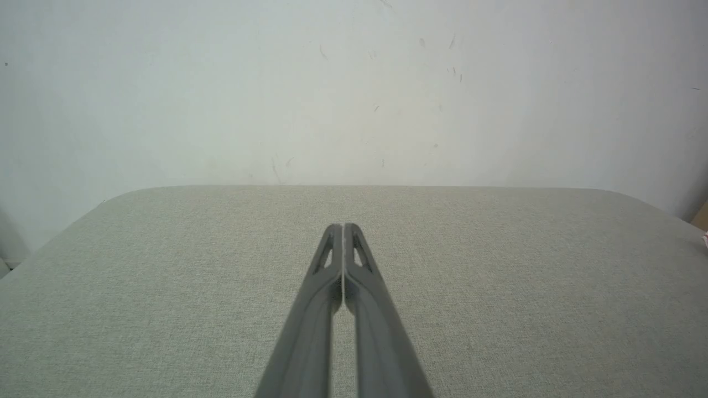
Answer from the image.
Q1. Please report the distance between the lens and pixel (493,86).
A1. In this image, the depth of pixel (493,86) is roughly 23.6 inches.

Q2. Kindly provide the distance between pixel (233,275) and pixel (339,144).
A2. distance from pixel (233,275) to pixel (339,144) is roughly 16.7 inches

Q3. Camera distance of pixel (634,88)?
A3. The camera sees pixel (634,88) at a depth of 24.5 inches.

